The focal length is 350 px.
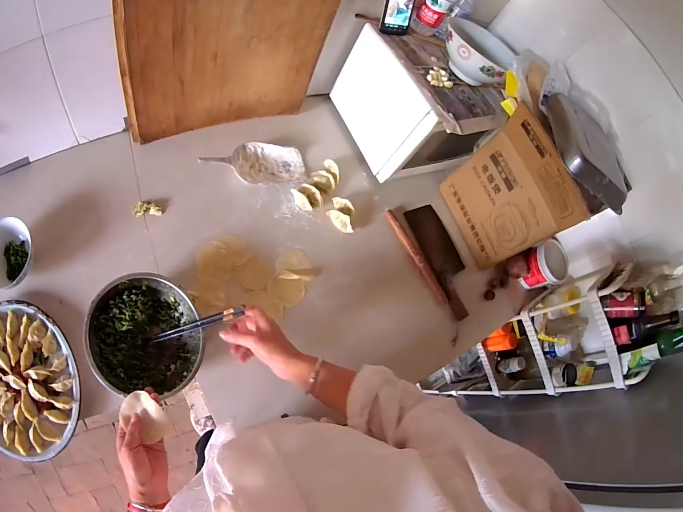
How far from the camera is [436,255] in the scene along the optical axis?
2.836 feet

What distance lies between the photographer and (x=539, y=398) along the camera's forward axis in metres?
0.895

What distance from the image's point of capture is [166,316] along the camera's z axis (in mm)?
590

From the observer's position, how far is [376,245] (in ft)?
2.611

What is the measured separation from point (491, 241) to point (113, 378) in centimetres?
87.4

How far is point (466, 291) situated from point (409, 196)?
0.284m

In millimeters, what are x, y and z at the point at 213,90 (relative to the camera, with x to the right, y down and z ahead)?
(-276, -358, 662)

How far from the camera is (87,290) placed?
0.549 meters

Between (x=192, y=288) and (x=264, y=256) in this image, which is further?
(x=264, y=256)

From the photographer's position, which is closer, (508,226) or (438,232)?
(508,226)

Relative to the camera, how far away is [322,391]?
0.475 m

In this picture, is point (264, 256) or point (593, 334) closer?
point (264, 256)

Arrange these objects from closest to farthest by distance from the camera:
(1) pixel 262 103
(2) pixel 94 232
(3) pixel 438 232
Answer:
(2) pixel 94 232 → (1) pixel 262 103 → (3) pixel 438 232

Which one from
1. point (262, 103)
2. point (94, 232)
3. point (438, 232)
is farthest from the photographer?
point (438, 232)

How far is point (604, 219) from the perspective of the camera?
29.65 inches

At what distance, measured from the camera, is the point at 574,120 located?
560 mm

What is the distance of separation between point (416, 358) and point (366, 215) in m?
0.348

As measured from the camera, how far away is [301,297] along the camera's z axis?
702mm

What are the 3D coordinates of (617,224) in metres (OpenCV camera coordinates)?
(0.740, -0.082, 0.722)

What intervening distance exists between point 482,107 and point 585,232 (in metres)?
0.475

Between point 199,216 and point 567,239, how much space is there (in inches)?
38.35

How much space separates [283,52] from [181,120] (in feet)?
0.912

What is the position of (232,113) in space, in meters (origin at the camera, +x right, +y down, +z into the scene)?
(-0.257, -0.339, 0.759)
